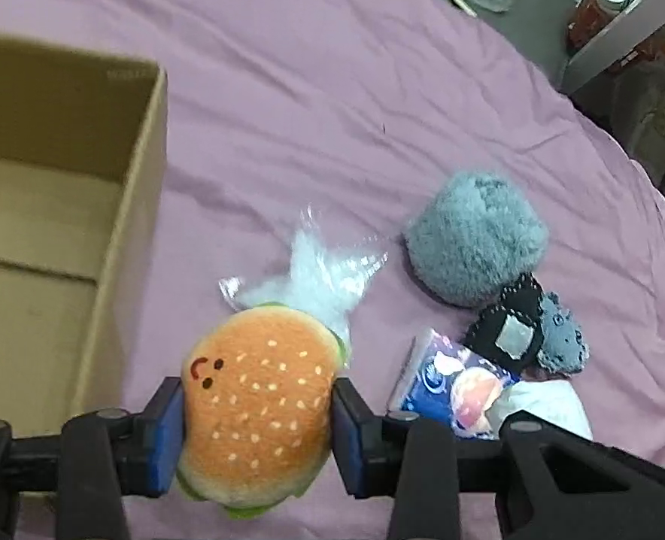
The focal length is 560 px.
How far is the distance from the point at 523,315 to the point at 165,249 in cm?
22.1

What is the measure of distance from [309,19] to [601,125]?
782 millimetres

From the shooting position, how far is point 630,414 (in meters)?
0.40

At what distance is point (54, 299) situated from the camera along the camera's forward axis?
265mm

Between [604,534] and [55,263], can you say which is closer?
[604,534]

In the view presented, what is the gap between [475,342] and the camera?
335 millimetres

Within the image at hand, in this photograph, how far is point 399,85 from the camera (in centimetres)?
47.4

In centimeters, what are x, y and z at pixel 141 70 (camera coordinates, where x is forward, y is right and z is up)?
(24.5, -9.0, 9.6)

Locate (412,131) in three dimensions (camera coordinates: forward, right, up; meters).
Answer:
(0.447, 0.067, 0.113)

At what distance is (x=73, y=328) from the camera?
263mm

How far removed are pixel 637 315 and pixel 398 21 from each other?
0.36 meters

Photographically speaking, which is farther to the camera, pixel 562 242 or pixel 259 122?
pixel 562 242

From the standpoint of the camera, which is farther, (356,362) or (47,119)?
(356,362)

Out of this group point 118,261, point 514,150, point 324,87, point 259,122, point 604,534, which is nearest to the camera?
point 604,534

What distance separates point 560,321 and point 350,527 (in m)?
0.21

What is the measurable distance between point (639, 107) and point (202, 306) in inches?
34.76

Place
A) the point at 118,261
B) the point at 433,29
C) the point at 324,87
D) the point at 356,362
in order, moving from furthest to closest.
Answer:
1. the point at 433,29
2. the point at 324,87
3. the point at 356,362
4. the point at 118,261

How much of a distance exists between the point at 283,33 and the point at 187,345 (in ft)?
0.95

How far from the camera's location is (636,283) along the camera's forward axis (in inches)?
18.76

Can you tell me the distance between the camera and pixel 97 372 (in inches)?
7.21

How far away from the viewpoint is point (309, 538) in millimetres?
253

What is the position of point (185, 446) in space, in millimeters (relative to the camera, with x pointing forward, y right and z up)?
(126, -34, -43)

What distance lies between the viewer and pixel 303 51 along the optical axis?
1.447 feet
